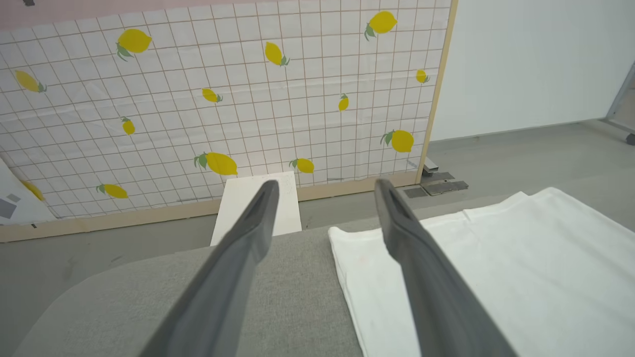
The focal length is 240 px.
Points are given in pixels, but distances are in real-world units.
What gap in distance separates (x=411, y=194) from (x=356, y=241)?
670 millimetres

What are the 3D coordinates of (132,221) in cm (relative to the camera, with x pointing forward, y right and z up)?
(82.8, -63.5, -17.7)

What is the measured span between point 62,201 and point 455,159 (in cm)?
146.5

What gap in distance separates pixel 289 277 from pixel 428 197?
0.756m

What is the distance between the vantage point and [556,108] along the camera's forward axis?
1081 millimetres

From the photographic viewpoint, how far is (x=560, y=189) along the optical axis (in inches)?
14.37

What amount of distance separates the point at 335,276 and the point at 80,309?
28.9 cm

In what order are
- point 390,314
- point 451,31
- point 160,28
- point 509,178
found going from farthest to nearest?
point 509,178, point 451,31, point 160,28, point 390,314

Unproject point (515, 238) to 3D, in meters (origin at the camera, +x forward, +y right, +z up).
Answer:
(0.284, 0.238, -0.081)

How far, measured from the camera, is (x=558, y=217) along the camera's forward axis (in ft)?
1.000

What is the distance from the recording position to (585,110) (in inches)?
43.87

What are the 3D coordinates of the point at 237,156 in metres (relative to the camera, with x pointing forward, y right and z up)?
(0.758, -0.242, 0.042)

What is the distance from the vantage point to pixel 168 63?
1.916 feet

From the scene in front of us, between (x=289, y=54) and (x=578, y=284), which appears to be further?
(x=289, y=54)

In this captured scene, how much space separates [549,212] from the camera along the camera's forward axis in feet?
1.036

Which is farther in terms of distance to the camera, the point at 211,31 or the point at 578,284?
the point at 211,31

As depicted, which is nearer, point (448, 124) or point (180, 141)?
point (180, 141)

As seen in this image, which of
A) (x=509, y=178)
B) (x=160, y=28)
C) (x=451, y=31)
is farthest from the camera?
(x=509, y=178)

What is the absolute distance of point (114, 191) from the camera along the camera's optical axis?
752 mm

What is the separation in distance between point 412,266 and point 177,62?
69.0 centimetres

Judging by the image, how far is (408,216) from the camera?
10.0cm

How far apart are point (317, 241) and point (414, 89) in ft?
2.004

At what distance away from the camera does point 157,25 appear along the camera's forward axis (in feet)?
1.766
